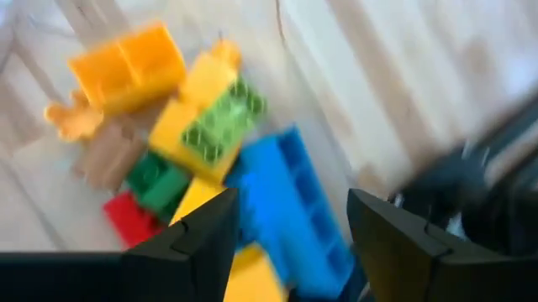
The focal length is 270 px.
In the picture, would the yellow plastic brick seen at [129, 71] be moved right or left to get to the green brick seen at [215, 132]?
right
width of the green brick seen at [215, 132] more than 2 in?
no
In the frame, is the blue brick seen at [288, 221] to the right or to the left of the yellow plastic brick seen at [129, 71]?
right
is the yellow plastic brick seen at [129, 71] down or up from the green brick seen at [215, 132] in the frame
up
